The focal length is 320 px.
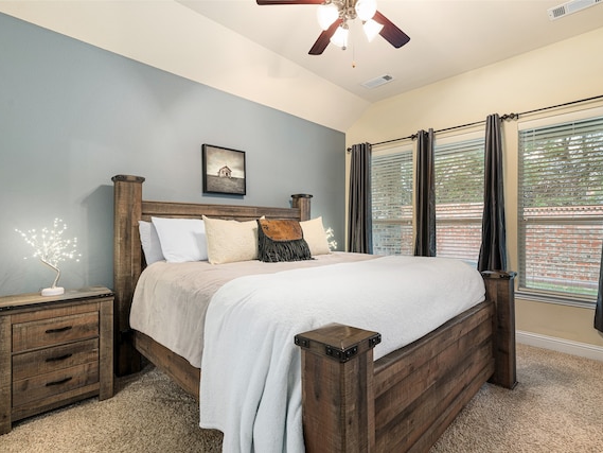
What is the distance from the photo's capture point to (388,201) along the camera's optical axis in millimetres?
4318

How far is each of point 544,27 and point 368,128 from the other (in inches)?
84.7

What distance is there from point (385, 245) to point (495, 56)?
2.45 metres

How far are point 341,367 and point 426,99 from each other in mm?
3857

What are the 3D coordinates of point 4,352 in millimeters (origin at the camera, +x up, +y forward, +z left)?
(-688, 1787, 1615)

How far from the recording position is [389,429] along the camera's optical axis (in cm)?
119

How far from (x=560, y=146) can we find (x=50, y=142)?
430cm

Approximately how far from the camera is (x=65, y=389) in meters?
1.99

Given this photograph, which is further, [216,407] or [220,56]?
[220,56]

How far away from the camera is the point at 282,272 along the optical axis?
187 cm

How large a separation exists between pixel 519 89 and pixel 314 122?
2.33 metres

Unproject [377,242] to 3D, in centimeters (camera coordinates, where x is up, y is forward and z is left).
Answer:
(-22, 444, -107)

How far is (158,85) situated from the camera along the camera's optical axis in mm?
2903

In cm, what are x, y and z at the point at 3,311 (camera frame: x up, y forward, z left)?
(-46, 178, 161)

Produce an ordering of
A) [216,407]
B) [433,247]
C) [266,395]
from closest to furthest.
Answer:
[266,395]
[216,407]
[433,247]

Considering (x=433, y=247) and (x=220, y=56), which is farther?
(x=433, y=247)

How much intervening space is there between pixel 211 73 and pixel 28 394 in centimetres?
285

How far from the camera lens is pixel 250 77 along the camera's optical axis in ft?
11.1

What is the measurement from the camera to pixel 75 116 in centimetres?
247

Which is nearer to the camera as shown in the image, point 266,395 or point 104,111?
point 266,395

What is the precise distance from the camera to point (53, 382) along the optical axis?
1949mm

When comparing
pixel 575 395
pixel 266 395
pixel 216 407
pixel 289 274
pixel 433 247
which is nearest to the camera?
pixel 266 395

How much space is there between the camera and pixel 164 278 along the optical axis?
205cm
